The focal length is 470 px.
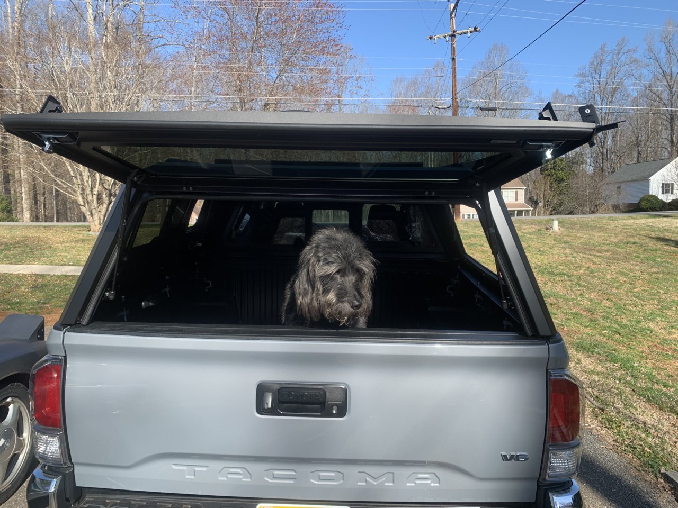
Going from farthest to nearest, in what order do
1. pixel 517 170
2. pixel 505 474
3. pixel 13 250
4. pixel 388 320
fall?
pixel 13 250 > pixel 388 320 > pixel 517 170 > pixel 505 474

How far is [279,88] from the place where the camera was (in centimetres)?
2050

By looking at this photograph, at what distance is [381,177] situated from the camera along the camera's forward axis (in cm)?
279

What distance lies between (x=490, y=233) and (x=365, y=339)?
946mm

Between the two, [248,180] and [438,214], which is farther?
[438,214]

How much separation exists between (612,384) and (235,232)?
174 inches

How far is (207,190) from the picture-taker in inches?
107

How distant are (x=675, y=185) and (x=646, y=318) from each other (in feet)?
145

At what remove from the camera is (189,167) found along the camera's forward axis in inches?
99.5

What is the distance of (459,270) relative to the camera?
13.2 feet

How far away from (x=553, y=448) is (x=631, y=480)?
92.1 inches

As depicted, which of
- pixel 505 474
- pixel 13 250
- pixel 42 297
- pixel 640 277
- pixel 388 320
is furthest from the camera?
pixel 13 250

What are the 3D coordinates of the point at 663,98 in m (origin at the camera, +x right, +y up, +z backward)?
(31.64, 15.19, -45.41)

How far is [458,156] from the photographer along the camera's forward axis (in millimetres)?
2230

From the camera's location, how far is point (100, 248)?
2156 mm

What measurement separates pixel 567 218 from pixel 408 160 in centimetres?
2649

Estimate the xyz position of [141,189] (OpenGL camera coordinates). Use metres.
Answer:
(-1.06, 0.34, -2.50)

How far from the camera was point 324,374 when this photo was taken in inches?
71.3

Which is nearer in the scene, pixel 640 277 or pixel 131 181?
pixel 131 181

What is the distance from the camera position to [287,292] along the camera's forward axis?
3168 millimetres

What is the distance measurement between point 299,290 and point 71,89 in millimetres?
15248

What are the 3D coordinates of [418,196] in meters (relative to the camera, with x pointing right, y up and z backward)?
(0.46, 0.34, -2.71)
